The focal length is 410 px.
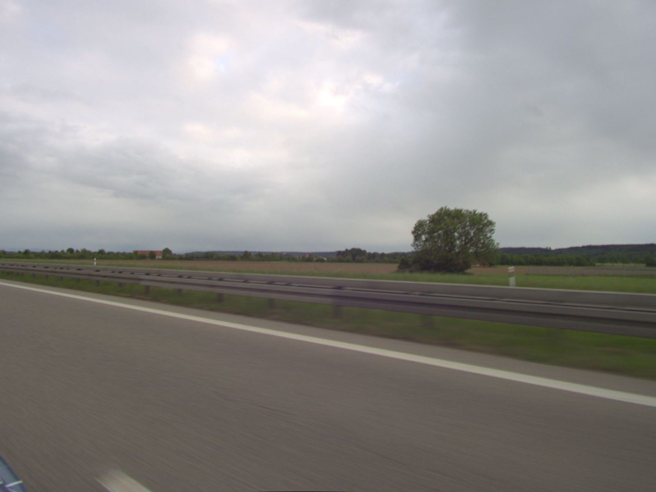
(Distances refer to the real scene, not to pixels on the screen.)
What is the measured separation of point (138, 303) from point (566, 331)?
1031 cm

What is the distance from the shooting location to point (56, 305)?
1112cm

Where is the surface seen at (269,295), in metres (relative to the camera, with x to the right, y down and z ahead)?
(-1.33, 1.11, 9.30)

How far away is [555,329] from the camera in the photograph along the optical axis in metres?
6.07

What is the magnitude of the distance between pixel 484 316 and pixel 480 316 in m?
0.05

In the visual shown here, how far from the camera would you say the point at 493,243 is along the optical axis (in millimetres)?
75732

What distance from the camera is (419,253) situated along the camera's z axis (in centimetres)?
7935

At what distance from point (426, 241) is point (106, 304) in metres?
69.1

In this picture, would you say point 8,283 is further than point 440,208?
No

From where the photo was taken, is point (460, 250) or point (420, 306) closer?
point (420, 306)

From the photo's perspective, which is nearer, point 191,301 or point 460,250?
point 191,301

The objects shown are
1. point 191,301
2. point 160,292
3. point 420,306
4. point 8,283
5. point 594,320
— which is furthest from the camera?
point 8,283

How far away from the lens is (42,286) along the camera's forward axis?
1718 cm

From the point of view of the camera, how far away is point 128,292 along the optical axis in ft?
44.8

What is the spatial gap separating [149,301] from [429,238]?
6844 cm

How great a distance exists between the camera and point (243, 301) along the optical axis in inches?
445

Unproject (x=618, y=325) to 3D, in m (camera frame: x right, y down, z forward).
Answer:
(3.71, 0.98, 5.44)

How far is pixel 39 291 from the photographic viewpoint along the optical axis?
15195 millimetres

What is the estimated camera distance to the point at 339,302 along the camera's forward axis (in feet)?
26.5

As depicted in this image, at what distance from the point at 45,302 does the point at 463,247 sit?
70.6 metres

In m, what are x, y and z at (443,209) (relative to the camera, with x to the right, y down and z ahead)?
(21.69, -6.74, 78.24)

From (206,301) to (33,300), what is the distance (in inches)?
237

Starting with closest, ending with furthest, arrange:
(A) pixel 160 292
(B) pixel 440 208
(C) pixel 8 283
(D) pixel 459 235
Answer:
(A) pixel 160 292
(C) pixel 8 283
(D) pixel 459 235
(B) pixel 440 208
